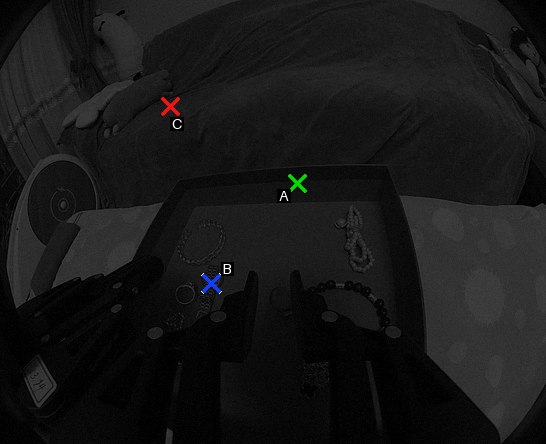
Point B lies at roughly 0.19 m from the camera.
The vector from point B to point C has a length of 0.85 m.
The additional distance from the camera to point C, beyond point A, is 0.50 m.
